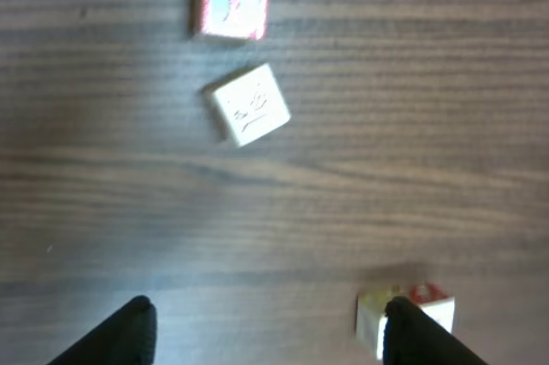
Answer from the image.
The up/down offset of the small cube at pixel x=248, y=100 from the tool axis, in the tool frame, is 2.6 cm up.
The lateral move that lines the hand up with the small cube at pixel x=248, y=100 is 0.7 cm left.
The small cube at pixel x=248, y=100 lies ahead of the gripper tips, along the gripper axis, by 11.3 cm.
